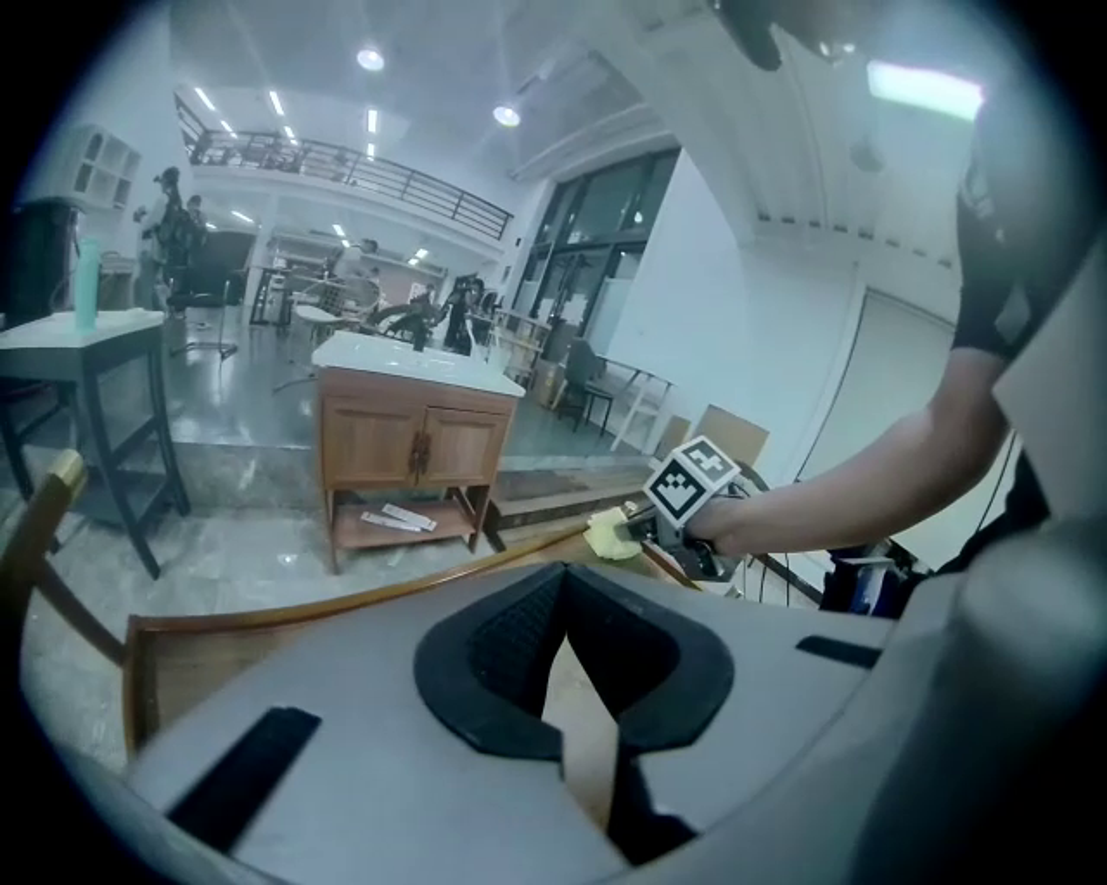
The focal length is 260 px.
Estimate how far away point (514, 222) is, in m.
4.598
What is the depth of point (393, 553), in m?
0.902
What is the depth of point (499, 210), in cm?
435.1
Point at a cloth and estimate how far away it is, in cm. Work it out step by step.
Location: (607, 531)
Opposite edges: (598, 511), (620, 560)
Apparent size = √((620 − 598)² + (560 − 511)²) = 54 px
Actual size ≈ 8.3 cm
Depth = focal length × actual size ÷ apparent size = 260 × 8.3 ÷ 54 = 40.0 cm
